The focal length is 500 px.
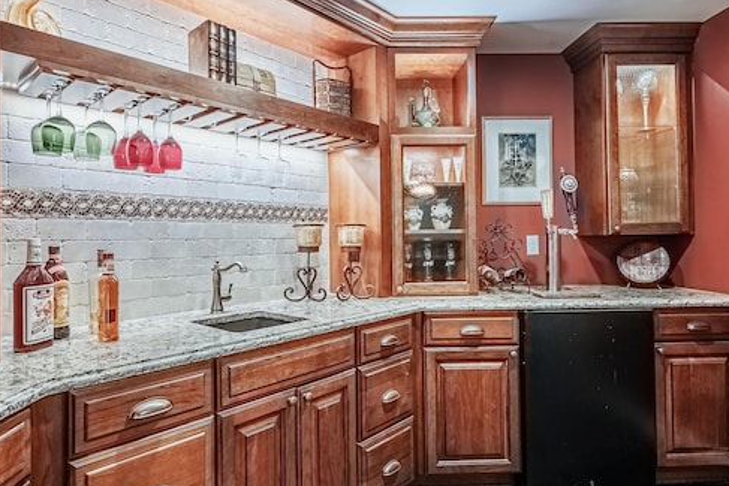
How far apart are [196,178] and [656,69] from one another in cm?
268

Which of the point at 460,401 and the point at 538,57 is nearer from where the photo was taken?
the point at 460,401

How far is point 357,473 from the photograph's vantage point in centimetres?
211

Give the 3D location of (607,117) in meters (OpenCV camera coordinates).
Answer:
(1.39, -0.73, 2.93)

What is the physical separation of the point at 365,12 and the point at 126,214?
1500mm

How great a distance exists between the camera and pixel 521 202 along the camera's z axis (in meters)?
3.25

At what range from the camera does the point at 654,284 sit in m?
3.07

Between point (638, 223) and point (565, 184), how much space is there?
46 centimetres

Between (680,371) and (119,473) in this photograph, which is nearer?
(119,473)

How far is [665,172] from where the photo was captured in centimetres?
299

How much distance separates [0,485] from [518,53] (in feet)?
10.8

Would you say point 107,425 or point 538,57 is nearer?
point 107,425

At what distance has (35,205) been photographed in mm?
1671

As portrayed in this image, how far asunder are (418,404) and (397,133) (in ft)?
4.60

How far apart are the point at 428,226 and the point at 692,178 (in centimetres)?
156

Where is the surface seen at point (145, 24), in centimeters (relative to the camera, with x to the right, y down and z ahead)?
(-90, -90, 198)

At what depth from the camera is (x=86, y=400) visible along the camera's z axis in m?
1.25

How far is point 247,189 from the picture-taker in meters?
2.42

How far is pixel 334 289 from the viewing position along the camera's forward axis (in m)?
2.83

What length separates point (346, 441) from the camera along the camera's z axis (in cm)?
207

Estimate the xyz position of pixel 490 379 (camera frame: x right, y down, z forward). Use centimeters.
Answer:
(61, 67, 253)

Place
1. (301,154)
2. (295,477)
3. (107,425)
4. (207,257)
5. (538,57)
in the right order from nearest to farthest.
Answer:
(107,425), (295,477), (207,257), (301,154), (538,57)

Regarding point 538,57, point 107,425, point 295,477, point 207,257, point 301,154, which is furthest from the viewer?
point 538,57
